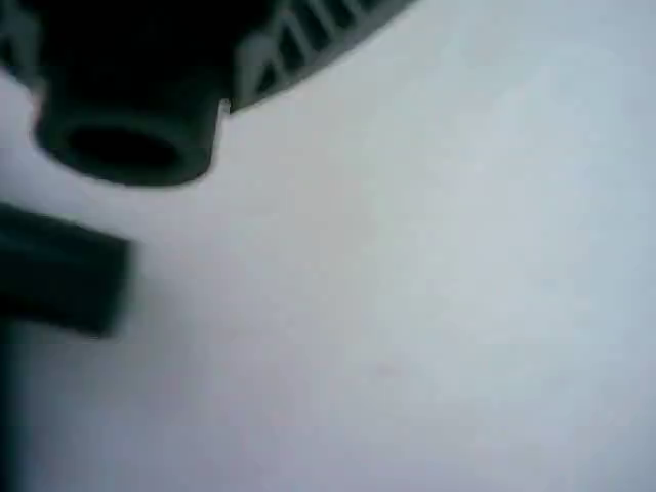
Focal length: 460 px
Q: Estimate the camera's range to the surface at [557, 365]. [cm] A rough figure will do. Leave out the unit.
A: 21
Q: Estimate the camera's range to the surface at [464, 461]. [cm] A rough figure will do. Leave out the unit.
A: 21
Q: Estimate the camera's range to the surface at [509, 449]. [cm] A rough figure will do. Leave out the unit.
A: 21
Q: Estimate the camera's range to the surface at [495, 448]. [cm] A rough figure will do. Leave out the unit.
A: 21
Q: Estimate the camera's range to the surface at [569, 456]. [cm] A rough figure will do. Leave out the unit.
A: 21
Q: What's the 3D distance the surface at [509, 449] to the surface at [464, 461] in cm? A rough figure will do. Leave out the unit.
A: 2
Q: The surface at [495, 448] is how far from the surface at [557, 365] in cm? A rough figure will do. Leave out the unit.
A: 5
